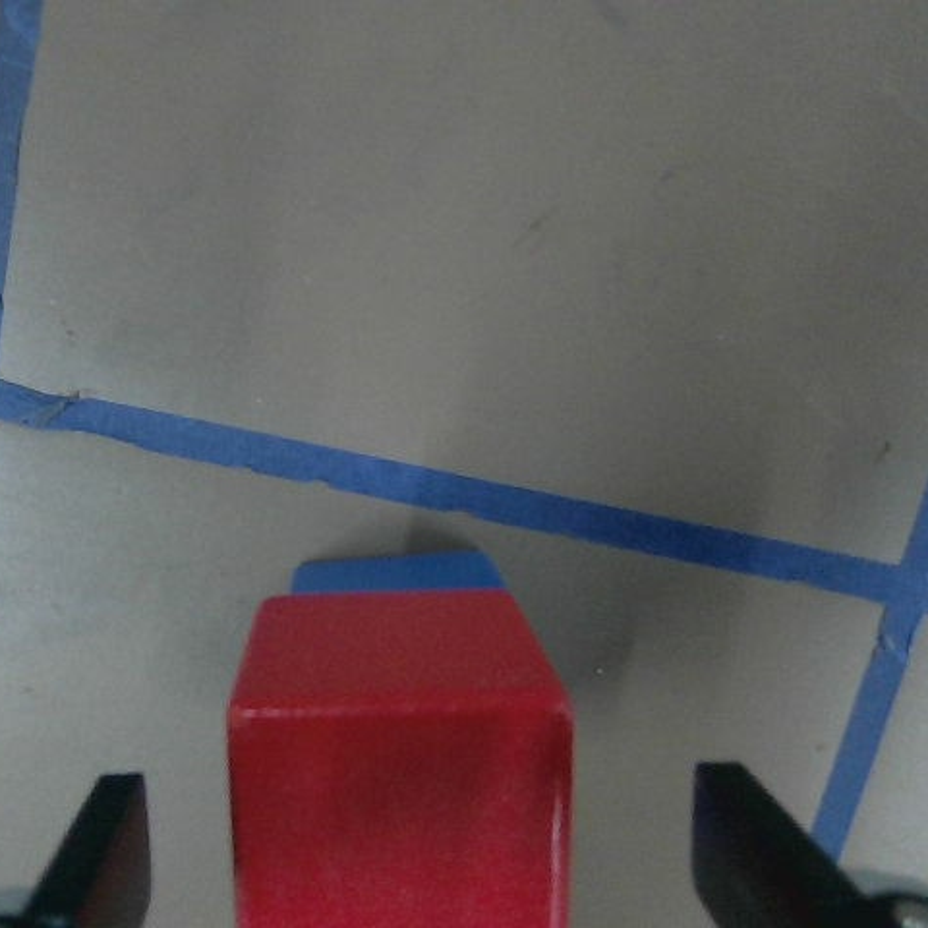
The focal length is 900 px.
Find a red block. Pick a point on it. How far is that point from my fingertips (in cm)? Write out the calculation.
Where the fingertips would meet: at (414, 787), depth ~ 16.0 cm
Red block: at (403, 720), depth ~ 12.9 cm
Forward = object depth - fingertip depth = 12.9 - 16.0 = -3.1 cm
Right of the fingertips ~ -0.4 cm
Down from the fingertips ~ -2.1 cm
Total distance = sqrt(forward**2 + right**2 + down**2) = sqrt((-3.1)**2 + (-0.4)**2 + (-2.1)**2) = 3.8 cm
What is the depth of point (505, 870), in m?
0.132
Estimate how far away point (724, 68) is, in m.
0.202
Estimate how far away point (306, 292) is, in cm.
21.1
